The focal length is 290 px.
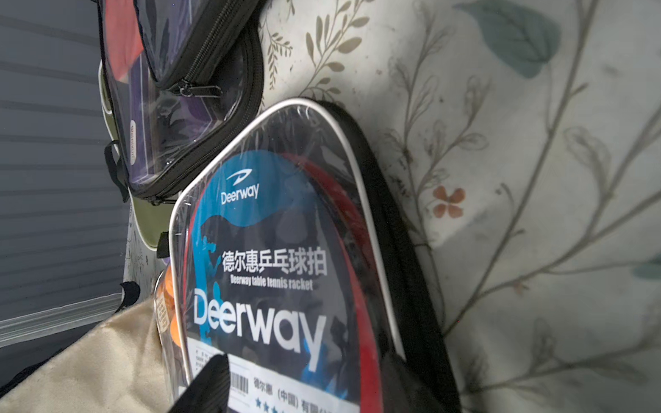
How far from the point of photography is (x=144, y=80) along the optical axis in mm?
229

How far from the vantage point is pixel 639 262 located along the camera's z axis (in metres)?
0.077

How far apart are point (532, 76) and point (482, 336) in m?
0.079

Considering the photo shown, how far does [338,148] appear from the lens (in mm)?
112

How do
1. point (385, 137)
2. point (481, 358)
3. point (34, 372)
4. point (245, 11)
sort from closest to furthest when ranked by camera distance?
1. point (481, 358)
2. point (385, 137)
3. point (245, 11)
4. point (34, 372)

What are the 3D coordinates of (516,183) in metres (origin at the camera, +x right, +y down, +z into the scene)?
(0.057, -0.007, 0.093)

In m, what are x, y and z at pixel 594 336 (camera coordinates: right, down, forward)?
(0.071, 0.033, 0.083)

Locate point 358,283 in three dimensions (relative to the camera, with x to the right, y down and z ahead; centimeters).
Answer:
(1.0, 2.6, 10.5)

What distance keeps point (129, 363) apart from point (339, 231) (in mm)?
350

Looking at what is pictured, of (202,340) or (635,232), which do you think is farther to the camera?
(202,340)

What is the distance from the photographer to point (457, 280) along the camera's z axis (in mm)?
107

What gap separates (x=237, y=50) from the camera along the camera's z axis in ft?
0.594

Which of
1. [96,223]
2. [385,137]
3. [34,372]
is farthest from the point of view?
[96,223]

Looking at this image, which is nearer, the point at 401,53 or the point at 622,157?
the point at 622,157

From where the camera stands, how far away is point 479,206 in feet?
0.331

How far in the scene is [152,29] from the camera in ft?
0.640

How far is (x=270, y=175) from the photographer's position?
13.7 cm

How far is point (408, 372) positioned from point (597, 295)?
5.4 cm

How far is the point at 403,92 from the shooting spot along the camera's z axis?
4.65 inches

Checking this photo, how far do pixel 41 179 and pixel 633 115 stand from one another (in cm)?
69.1

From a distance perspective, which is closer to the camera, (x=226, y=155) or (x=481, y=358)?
(x=481, y=358)

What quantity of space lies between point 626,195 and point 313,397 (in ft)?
0.386

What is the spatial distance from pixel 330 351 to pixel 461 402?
5.0 centimetres
